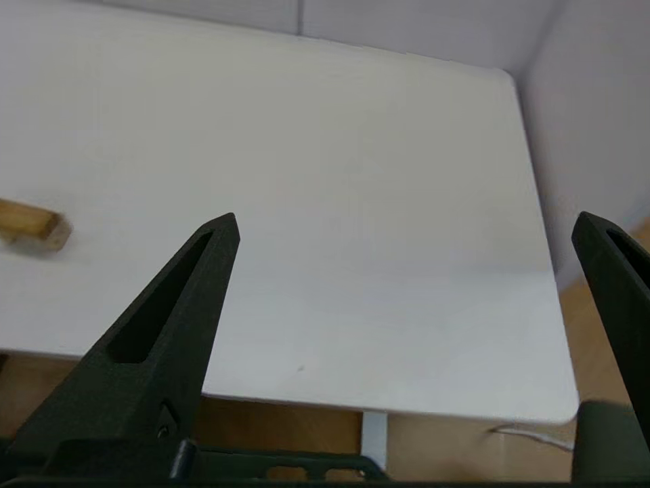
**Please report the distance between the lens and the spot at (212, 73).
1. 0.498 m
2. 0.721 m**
2. 0.721 m

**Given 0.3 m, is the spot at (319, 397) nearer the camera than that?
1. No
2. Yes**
1. No

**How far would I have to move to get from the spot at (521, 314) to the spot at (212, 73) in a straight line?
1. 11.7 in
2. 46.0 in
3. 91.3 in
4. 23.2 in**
4. 23.2 in

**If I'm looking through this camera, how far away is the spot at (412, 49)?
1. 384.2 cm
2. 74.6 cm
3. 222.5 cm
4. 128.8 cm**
2. 74.6 cm

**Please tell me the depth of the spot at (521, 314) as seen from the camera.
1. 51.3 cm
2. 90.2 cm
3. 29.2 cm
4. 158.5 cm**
1. 51.3 cm

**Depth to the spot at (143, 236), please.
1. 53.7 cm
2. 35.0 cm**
1. 53.7 cm

